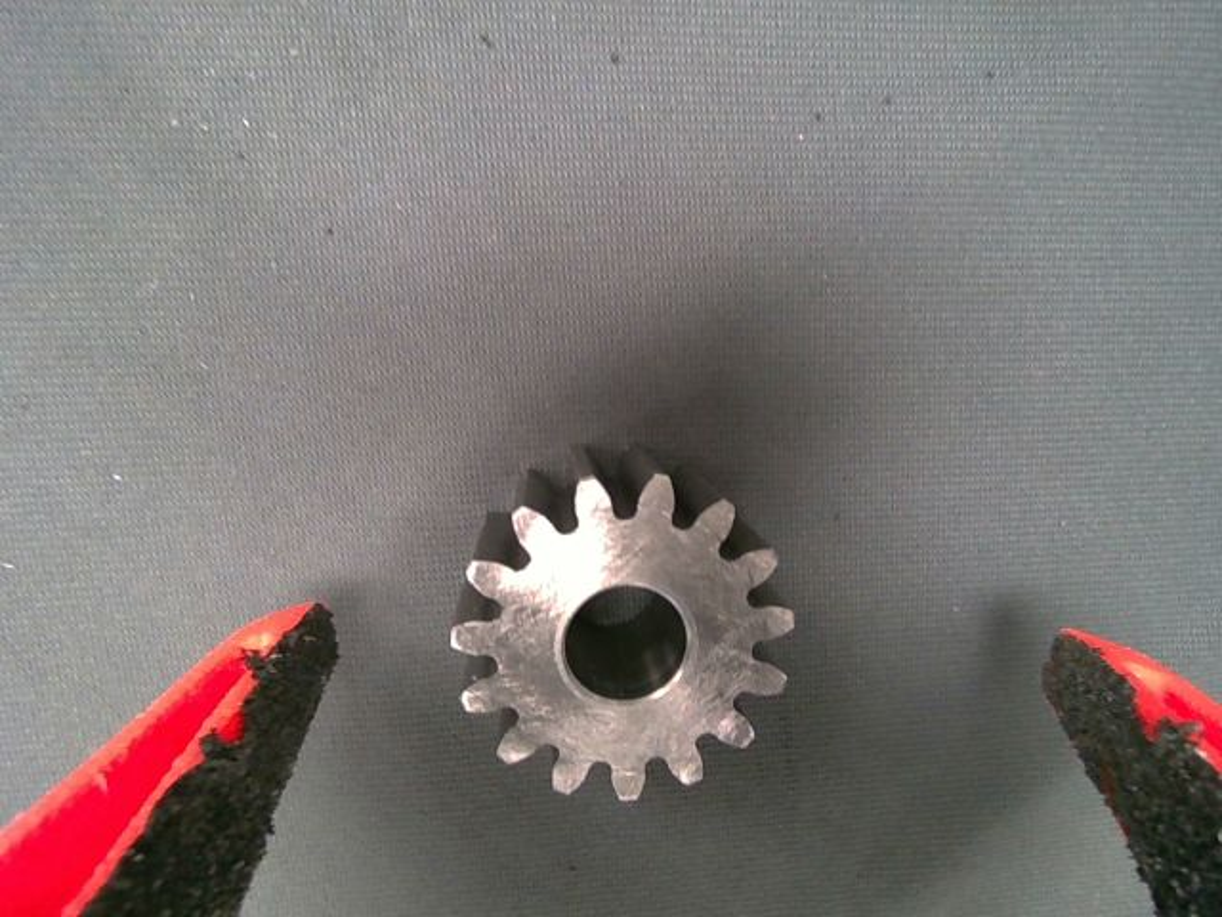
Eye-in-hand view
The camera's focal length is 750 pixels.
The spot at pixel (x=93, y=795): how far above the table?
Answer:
Approximately 48 mm.
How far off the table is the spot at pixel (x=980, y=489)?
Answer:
Approximately 0 mm.
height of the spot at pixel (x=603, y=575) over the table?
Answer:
Approximately 27 mm.
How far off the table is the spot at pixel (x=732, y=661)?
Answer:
Approximately 27 mm.
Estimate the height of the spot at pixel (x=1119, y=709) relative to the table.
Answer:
Approximately 38 mm.
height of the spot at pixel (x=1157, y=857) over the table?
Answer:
Approximately 48 mm.
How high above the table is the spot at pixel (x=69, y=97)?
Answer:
Approximately 0 mm.
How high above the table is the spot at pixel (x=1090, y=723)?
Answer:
Approximately 34 mm.
